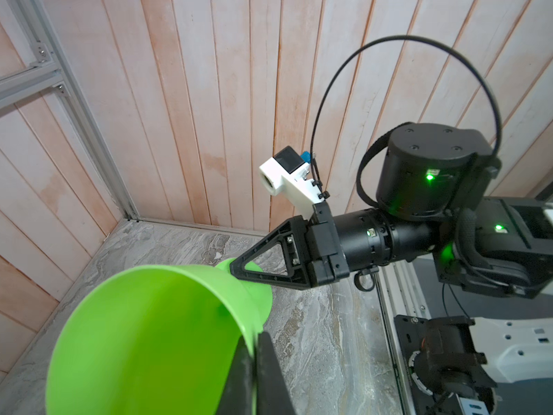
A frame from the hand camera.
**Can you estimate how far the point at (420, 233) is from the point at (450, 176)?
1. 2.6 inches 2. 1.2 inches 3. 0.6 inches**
1. 2.6 inches

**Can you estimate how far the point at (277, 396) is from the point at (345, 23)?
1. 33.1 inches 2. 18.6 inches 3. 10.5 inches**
2. 18.6 inches

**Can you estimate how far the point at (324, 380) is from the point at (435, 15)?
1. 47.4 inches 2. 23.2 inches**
2. 23.2 inches

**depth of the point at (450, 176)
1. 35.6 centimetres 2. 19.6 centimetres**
2. 19.6 centimetres

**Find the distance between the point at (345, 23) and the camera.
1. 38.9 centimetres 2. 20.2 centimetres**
1. 38.9 centimetres

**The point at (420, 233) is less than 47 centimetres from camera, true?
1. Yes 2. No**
1. Yes

